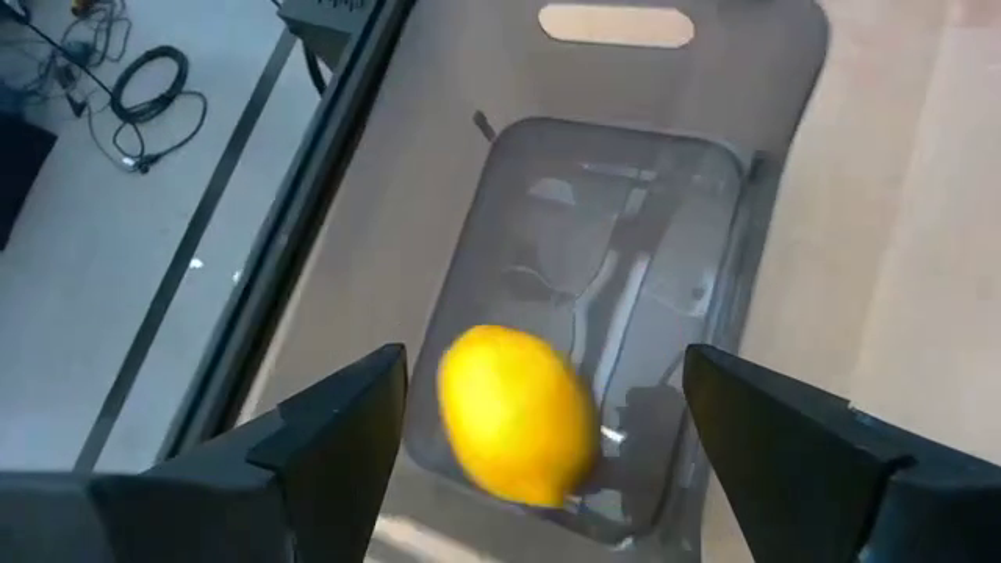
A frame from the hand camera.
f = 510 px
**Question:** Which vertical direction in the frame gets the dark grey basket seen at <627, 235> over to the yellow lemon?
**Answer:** down

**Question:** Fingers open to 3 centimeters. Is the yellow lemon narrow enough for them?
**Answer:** nope

